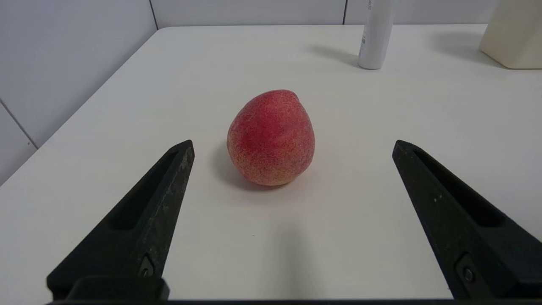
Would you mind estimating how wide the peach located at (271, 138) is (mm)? 69 millimeters
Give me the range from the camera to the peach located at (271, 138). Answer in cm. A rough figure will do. 20 centimeters
